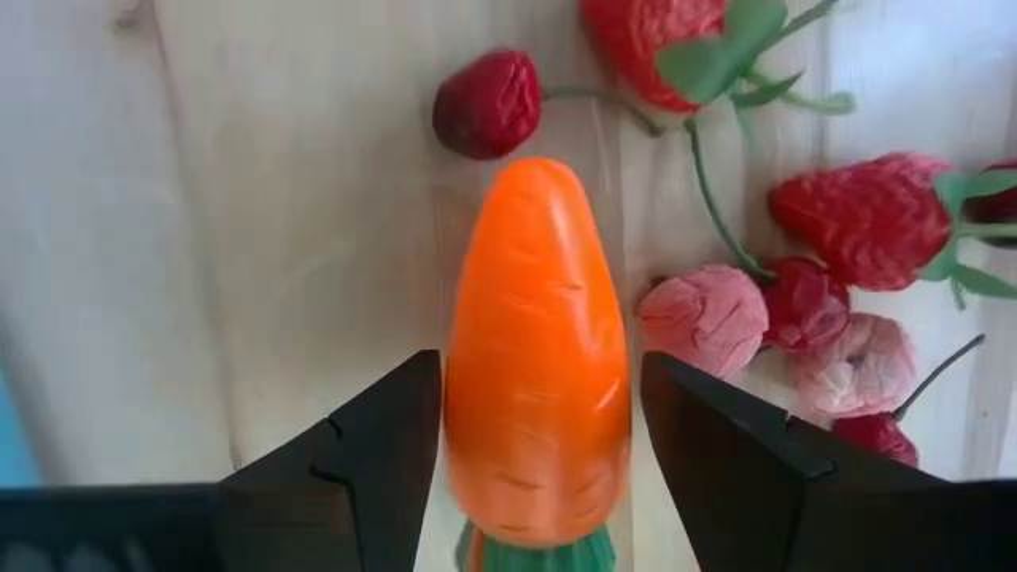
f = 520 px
### If rows were numbered upward starting from the bottom edge, which of the red cherry located at (806, 296) or the small red fruit located at (485, 113) would be in a lower-numbered row?
A. the small red fruit B. the red cherry
B.

### If this photo were flipped top to bottom, would the red cherry located at (806, 296) appear to the right or left of the small red fruit located at (485, 113)?
A. left B. right
B.

### In image pixel coordinates, with x growing rightward, does the red cherry located at (806, 296) have a larger x value than the small red fruit located at (485, 113)?
A. yes B. no
A.

### Moving your eyes upward from the bottom of the picture, which do you hit first: the small red fruit located at (485, 113) or the red cherry located at (806, 296)?
A. the small red fruit B. the red cherry
B.

